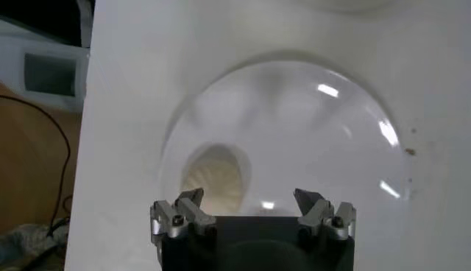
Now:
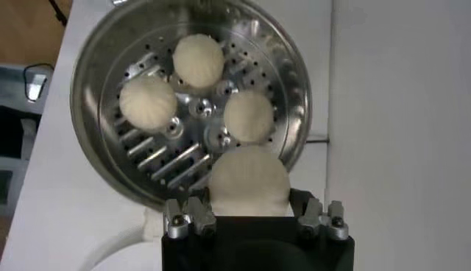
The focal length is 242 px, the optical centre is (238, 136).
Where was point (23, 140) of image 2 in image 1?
[81, 24]
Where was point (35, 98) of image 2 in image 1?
out of view
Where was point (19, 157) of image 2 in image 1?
[79, 45]
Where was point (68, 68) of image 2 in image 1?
out of view
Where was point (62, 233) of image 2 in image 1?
[153, 58]
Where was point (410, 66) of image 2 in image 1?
out of view
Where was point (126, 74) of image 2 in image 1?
out of view
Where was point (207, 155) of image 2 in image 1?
out of view
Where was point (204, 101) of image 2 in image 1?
out of view
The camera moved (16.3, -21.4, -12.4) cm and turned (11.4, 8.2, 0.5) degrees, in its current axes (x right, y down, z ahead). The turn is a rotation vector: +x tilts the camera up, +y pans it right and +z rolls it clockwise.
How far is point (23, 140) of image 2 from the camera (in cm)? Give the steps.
Same point in image 1: (81, 24)
Lens distortion: small
Without the rotation = (81, 24) rotated by (-11.4, -8.2, -0.5) degrees = (40, 71)
Shift in y = 71 - 140 = -69 px
Pixels from centre = 71 - 136 = -65 px
Depth = (focal length × move down - pixels from centre × move ahead) / shift = (242 × (-21.4) - (-65) × (-12.4)) / (-69) = (-5178.8 - 806) / (-69) = -5984.8 / (-69) = 86.7 cm
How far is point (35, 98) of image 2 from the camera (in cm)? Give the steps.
Same point in image 1: out of view, so can't triangulate
Depth by eye ≈ 98.0 cm
